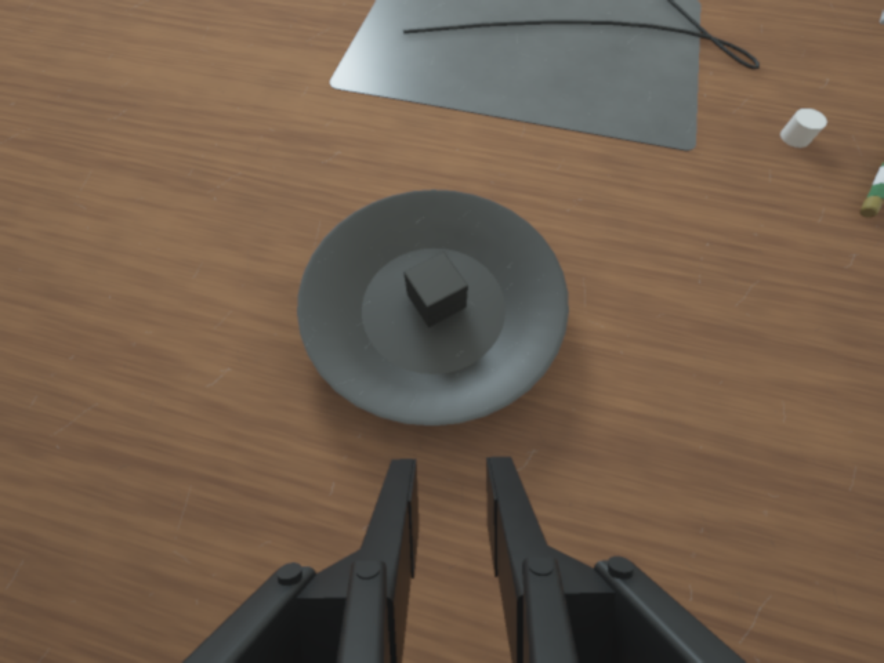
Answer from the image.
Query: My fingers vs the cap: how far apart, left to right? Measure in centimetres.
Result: right by 26.4 centimetres
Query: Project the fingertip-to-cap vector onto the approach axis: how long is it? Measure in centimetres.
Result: roughly 23.6 centimetres
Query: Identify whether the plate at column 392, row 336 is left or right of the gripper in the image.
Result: left
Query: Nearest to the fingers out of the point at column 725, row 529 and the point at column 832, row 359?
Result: the point at column 725, row 529
